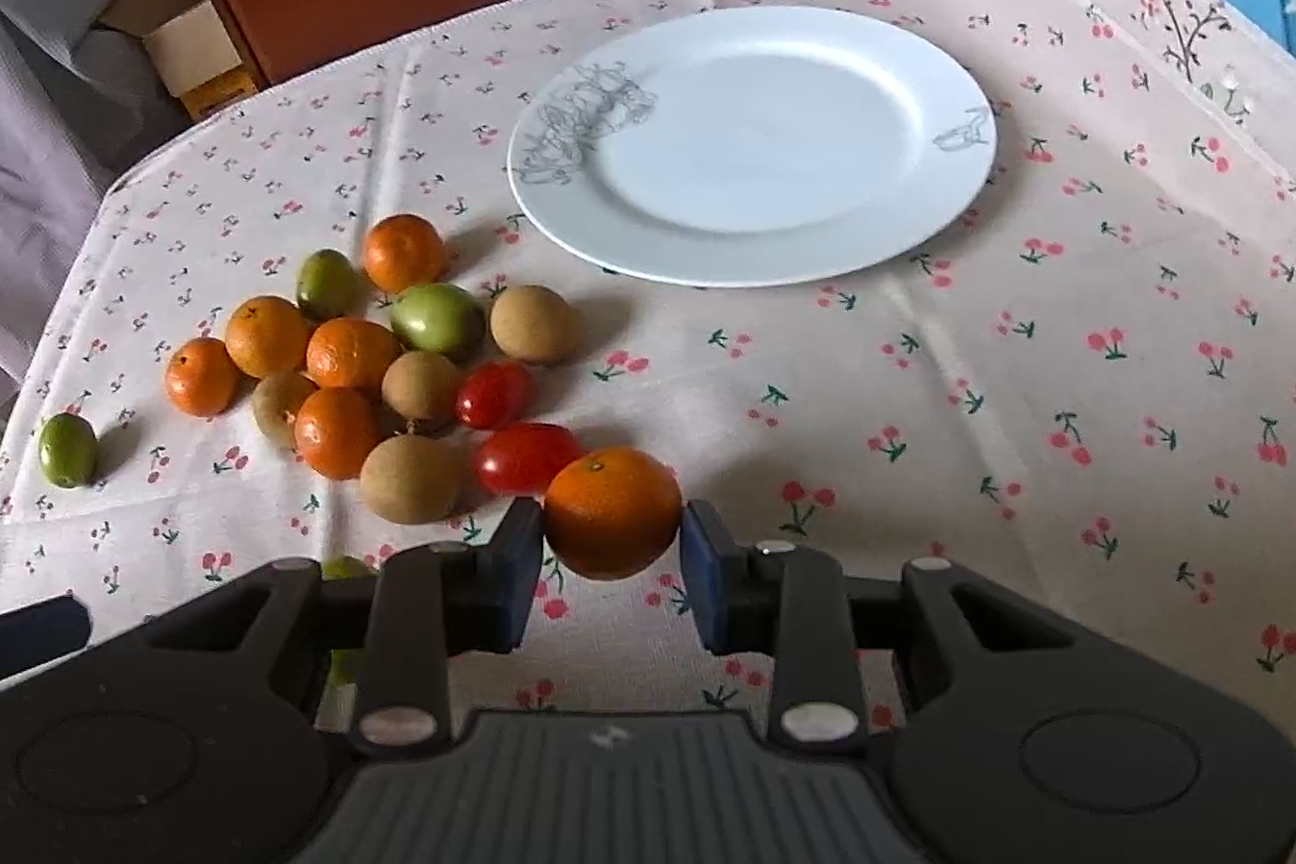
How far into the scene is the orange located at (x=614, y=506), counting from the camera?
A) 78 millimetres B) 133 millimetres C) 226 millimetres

B

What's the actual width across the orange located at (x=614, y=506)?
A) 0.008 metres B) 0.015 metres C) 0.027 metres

C

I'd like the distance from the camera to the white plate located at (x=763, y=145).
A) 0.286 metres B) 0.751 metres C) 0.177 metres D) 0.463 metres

A

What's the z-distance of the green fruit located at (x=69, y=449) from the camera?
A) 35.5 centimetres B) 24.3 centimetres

B

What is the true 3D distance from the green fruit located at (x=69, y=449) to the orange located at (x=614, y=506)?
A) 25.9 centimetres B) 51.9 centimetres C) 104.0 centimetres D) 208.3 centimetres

A

